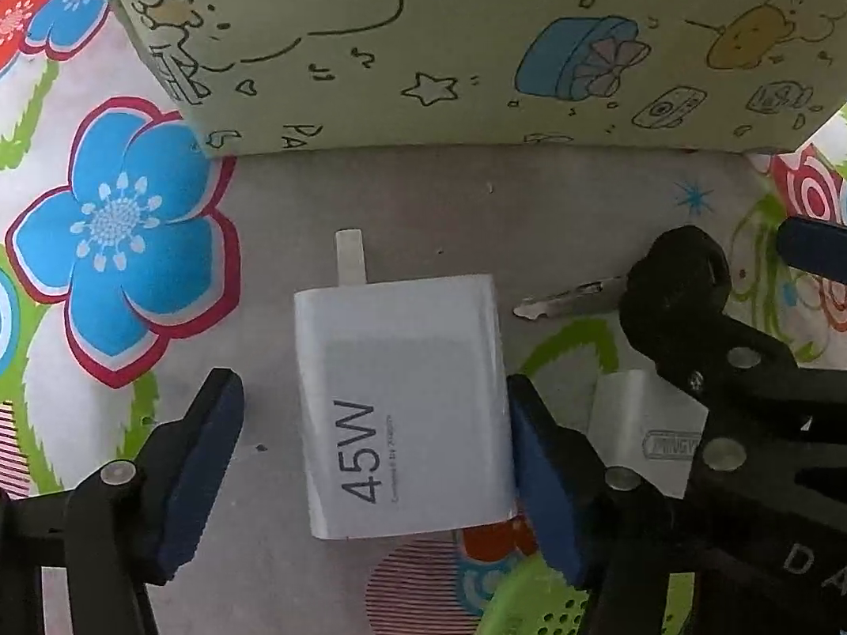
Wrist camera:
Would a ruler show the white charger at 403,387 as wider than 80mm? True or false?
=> false
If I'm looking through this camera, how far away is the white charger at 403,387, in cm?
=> 9.8cm
